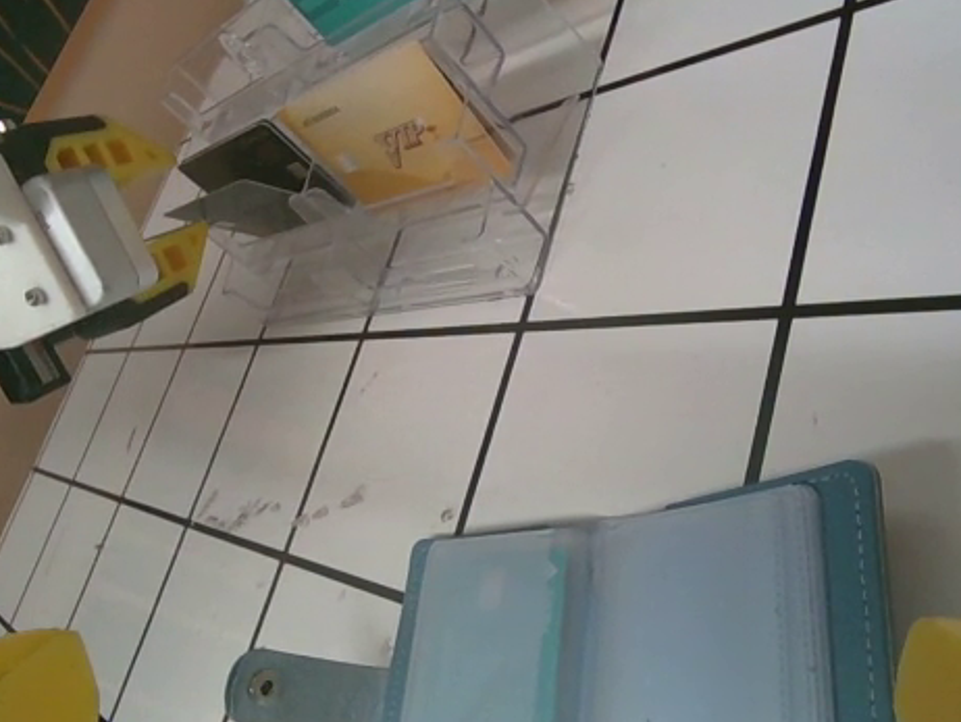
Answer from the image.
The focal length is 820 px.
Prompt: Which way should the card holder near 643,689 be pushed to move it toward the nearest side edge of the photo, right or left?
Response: Right.

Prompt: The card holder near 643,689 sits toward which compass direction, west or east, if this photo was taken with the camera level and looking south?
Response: West.

